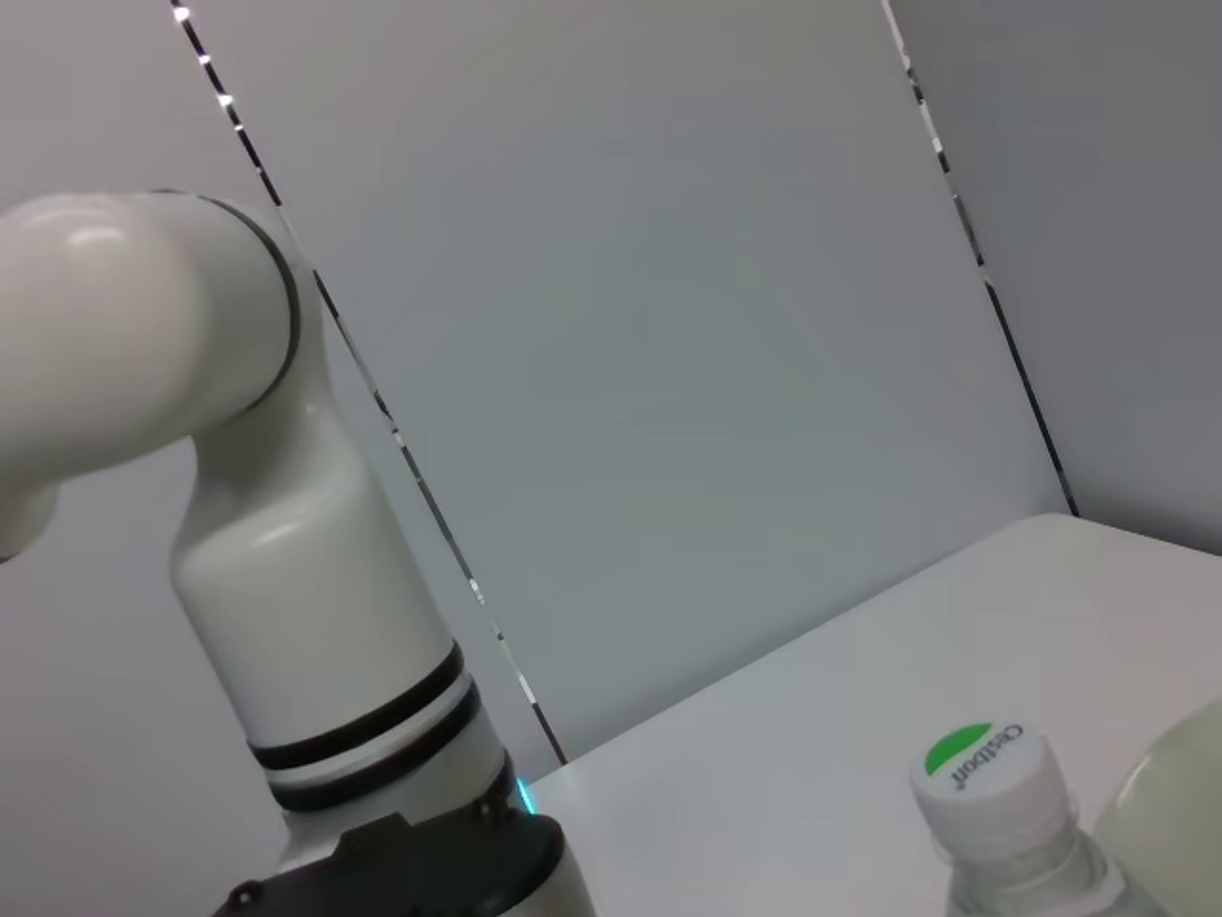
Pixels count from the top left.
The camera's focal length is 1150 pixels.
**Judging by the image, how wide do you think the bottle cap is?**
The bottle cap has a width of 31 millimetres.

